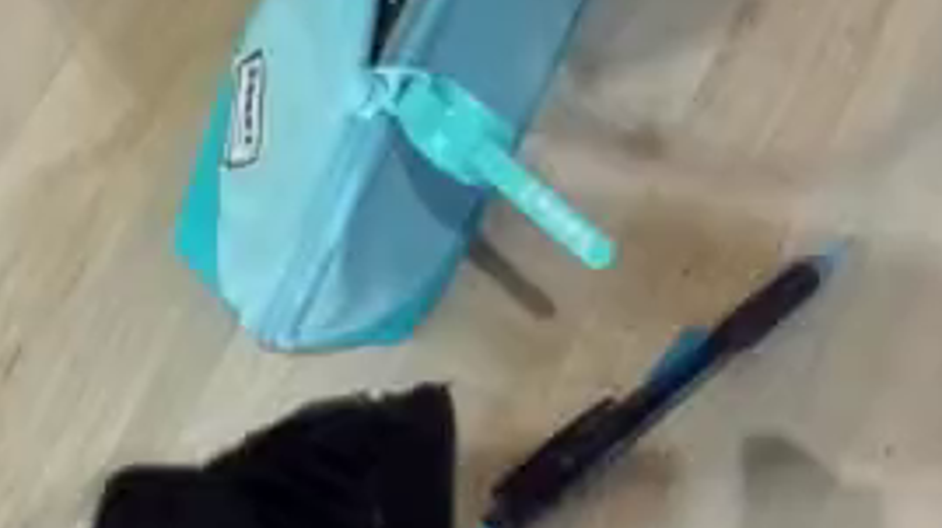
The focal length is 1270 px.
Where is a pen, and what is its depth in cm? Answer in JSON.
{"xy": [663, 393], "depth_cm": 38.3}
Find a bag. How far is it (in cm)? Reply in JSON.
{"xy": [397, 68], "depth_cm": 29.9}
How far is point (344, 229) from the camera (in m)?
0.310
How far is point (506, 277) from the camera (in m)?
0.396
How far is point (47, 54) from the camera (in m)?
0.405
